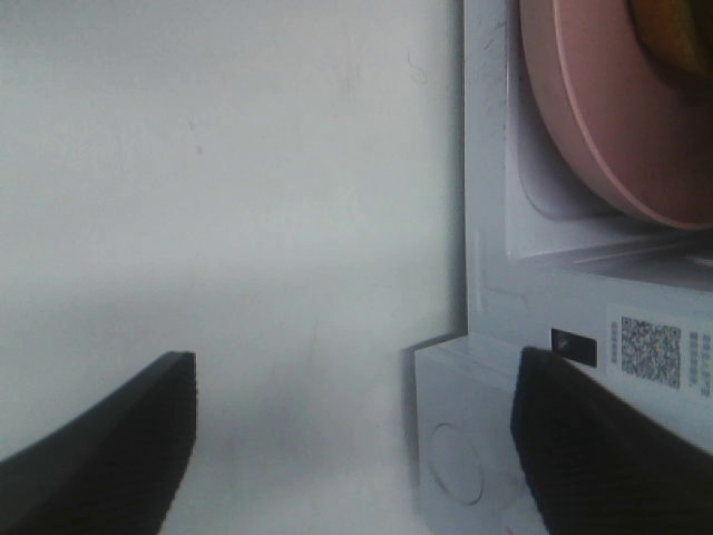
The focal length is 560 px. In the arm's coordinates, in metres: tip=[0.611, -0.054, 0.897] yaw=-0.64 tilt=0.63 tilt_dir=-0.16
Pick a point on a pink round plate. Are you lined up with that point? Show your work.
Pink round plate: pixel (630, 125)
Where the gripper would land, going straight down: (187, 302)
Error right in the image ≈ 0.202 m
Error up in the image ≈ 0.078 m
Image right, in the arm's axes = (cos(yaw), sin(yaw)) = (cos(-0.64), sin(-0.64)) = (0.802, -0.597)
Image up, in the arm's axes = (-sin(yaw), cos(yaw)) = (0.597, 0.802)
Move = error right × image right + error up × image up = 0.202 × (0.802, -0.597) + 0.078 × (0.597, 0.802) = (0.209, -0.058) m
Goal = tip + move = (0.611, -0.054) + (0.209, -0.058) = (0.820, -0.112) m
Length of the move = √(0.209² + (-0.058)²) = 0.217 m
Lined up (within 0.02 m)? 0.217 ≥ 0.02, so no
